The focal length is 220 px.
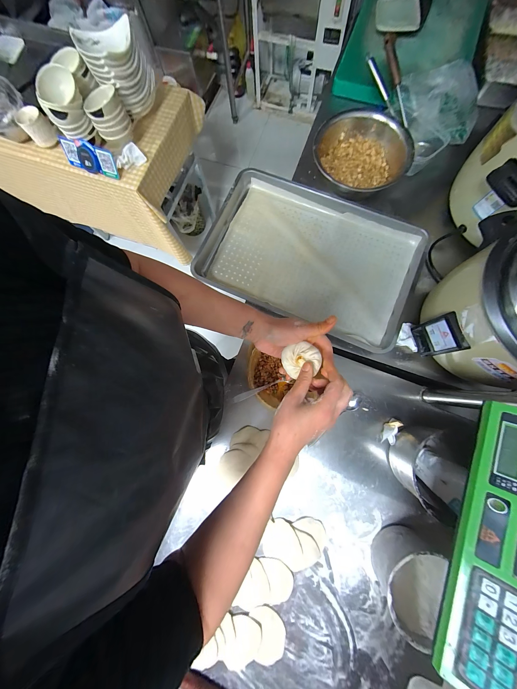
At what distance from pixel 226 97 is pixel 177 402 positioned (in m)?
2.682

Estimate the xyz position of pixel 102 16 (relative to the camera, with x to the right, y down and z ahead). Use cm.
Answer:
(-93.4, -197.1, 134.9)

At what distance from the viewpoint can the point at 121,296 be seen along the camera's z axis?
22.6 cm

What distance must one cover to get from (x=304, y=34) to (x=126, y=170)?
1556 millimetres

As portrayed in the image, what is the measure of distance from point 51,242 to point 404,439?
2.347 ft

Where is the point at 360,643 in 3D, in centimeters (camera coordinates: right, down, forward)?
(22.9, 67.1, 50.4)

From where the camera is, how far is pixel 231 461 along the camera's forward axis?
562mm

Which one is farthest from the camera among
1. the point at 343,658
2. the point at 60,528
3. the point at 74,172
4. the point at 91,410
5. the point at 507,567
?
the point at 74,172

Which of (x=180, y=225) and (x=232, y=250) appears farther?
(x=180, y=225)

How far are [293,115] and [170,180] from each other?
139.6 centimetres

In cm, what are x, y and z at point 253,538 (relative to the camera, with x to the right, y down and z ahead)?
(-0.7, 24.7, 28.6)

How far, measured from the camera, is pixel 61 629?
13.5 centimetres

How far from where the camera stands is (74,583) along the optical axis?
0.144 meters

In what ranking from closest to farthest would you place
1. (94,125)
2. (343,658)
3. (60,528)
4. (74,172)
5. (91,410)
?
(60,528)
(91,410)
(343,658)
(94,125)
(74,172)

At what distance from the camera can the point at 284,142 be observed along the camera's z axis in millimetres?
1699

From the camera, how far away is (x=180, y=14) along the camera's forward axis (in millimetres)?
1419

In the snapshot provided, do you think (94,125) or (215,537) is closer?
(215,537)

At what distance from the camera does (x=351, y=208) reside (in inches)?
26.35

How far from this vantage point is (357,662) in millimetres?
497

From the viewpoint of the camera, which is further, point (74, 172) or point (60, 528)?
point (74, 172)

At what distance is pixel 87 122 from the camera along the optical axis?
79.5 centimetres

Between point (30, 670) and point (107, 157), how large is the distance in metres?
1.187

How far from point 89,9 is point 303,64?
1.313 meters
